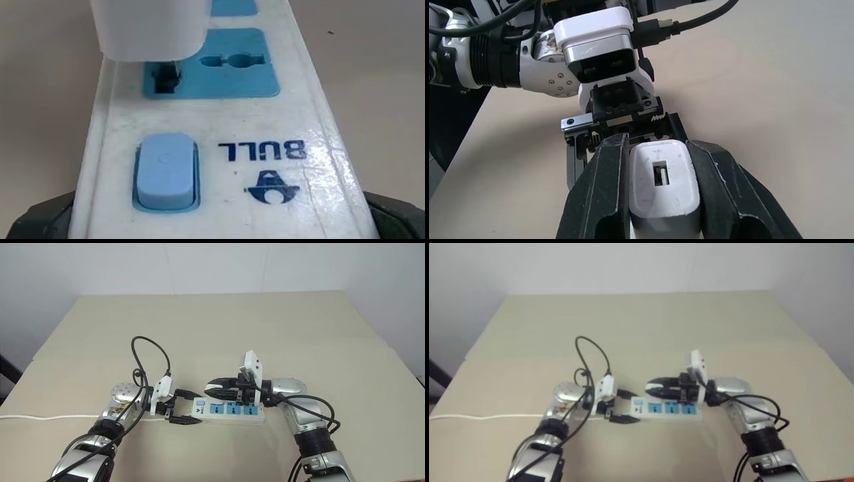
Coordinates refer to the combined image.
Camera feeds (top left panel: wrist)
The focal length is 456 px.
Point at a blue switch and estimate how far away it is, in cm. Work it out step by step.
Location: (167, 173)
Edges: (134, 172), (196, 172)
Apparent size = 196 − 134 = 62 px
Physical size ≈ 1.2 cm
Distance = focal length × physical size ÷ apparent size = 456 × 1.2 ÷ 62 = 8.8 cm
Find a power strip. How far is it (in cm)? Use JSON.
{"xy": [225, 182], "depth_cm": 8.8}
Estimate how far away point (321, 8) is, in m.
0.198
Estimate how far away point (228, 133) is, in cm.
9.8
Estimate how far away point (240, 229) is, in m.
0.081
